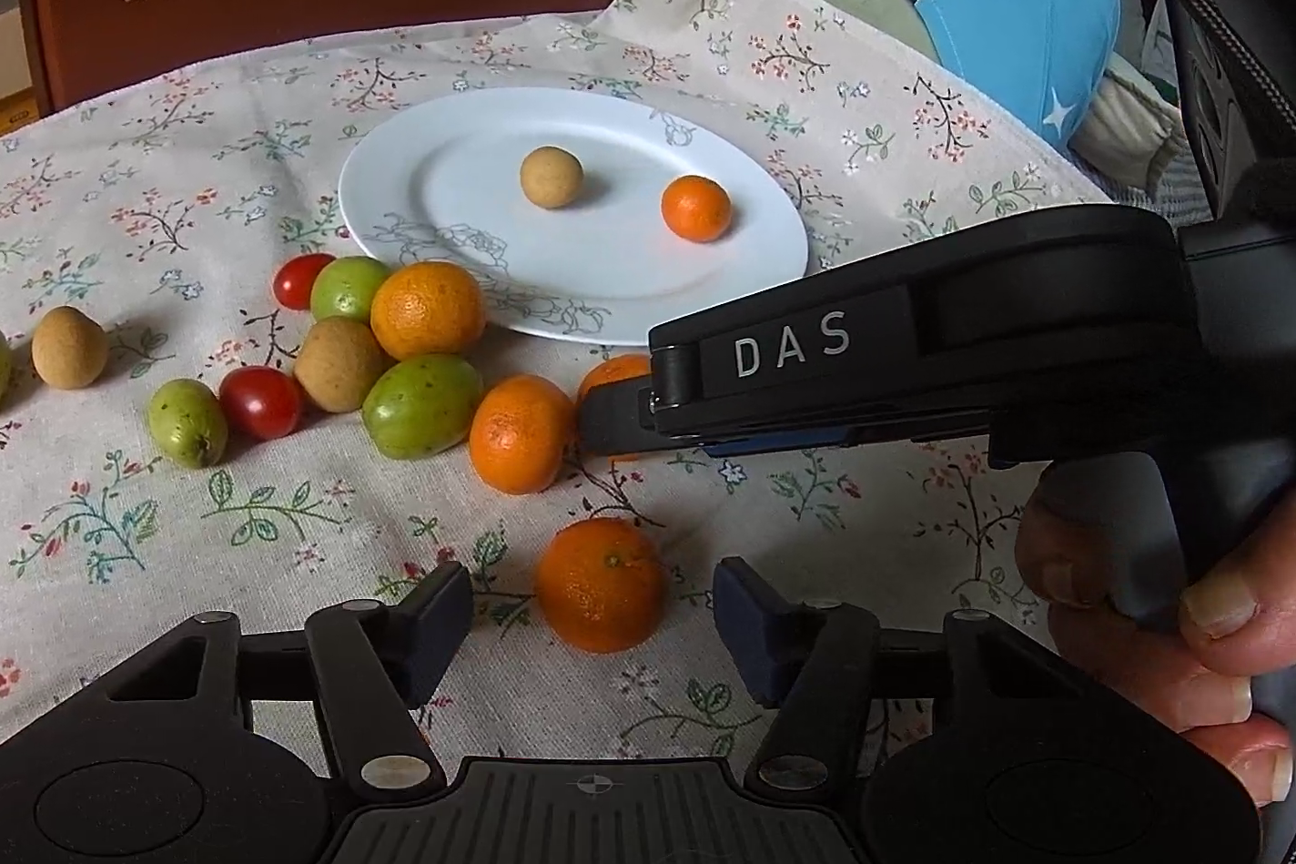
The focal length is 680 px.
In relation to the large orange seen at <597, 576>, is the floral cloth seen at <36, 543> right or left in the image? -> left
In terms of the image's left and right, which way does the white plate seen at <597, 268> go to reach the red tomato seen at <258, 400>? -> left
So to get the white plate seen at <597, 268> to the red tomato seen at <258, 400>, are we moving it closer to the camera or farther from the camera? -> closer
